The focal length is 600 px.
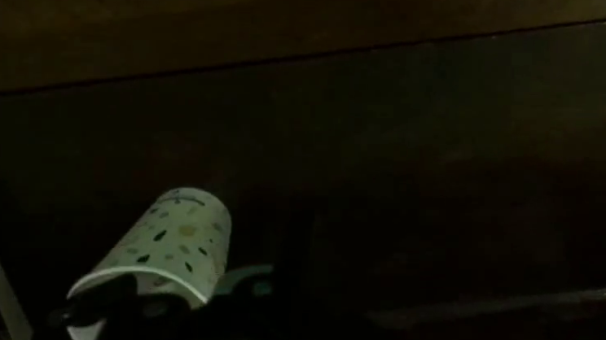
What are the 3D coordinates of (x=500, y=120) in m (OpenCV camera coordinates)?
(0.136, -0.034, 0.399)

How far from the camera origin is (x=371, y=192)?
17.23 inches

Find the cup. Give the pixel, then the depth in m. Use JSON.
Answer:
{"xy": [180, 240], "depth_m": 0.384}

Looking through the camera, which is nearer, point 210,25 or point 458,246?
point 210,25

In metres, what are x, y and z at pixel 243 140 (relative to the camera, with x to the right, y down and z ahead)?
(-0.041, -0.021, 0.428)

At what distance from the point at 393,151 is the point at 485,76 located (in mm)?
83

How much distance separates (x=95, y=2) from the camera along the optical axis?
39.3cm

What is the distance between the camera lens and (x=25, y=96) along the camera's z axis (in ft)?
1.408

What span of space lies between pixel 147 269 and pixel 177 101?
12.4 centimetres

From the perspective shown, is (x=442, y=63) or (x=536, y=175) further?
(x=536, y=175)

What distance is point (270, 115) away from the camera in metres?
0.416

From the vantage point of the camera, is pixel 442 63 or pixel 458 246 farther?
pixel 458 246

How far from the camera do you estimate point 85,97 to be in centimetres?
42.5

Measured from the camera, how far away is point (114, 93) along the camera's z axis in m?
0.421

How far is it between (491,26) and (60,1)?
27.4 centimetres

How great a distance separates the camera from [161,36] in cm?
39.8

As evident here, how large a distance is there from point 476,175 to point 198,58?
0.210 metres

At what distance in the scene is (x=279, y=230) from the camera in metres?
0.461
